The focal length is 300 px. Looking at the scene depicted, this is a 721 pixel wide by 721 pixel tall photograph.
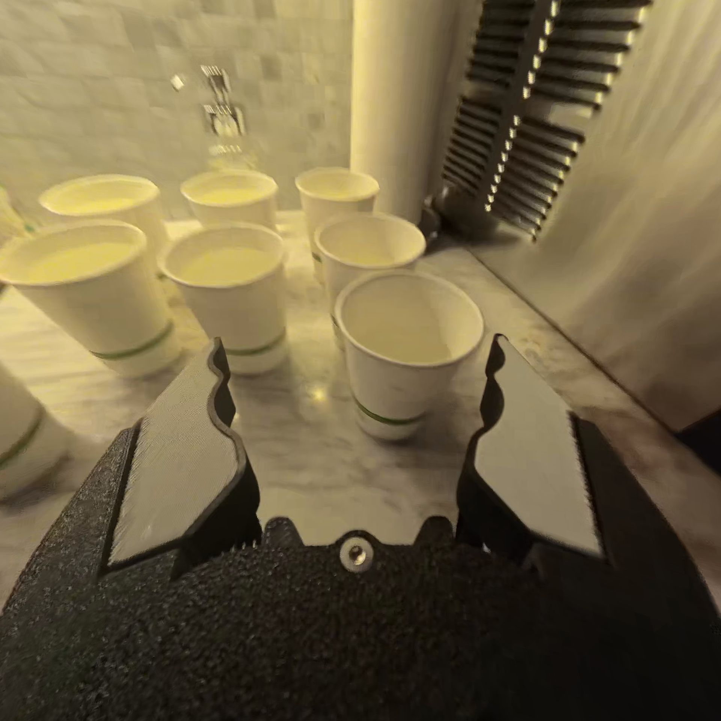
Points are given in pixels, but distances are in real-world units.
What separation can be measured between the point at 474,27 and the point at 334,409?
47.2cm

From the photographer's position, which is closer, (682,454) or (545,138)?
(682,454)

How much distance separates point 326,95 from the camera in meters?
0.428

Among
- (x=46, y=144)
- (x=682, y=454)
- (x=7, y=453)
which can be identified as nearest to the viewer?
(x=7, y=453)

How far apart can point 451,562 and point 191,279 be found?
0.258 meters

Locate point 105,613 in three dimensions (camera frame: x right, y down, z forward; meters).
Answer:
(-0.040, 0.040, 0.048)

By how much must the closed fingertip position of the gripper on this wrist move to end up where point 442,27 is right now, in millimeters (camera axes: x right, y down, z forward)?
(81, -314, 146)

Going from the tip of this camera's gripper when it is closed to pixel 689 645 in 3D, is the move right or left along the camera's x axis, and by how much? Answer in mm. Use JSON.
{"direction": "right", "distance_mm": 49}

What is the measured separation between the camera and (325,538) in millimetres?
196

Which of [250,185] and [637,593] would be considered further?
[250,185]

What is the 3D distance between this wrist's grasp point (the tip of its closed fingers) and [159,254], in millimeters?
274

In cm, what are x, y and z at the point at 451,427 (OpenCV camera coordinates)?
(7.7, 5.6, 25.5)

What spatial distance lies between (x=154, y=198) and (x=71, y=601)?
335mm

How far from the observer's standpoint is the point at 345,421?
0.835ft

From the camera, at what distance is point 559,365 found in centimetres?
30.8

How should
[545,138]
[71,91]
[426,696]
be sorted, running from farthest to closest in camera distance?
[71,91] → [545,138] → [426,696]

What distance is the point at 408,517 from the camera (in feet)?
0.677

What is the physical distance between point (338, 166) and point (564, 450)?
55.0 cm

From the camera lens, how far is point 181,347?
294mm

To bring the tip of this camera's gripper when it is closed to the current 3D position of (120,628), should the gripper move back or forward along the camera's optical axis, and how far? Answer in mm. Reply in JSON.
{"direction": "back", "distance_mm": 107}

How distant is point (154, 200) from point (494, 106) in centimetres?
38.6

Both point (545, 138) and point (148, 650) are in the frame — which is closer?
point (148, 650)

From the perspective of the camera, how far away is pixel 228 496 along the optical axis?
0.213 ft

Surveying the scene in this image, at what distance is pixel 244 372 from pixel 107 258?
142 mm

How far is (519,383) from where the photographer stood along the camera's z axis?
99mm

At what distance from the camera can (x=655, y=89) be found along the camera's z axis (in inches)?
8.60

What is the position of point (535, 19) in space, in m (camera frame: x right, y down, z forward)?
(0.166, -0.323, 0.286)
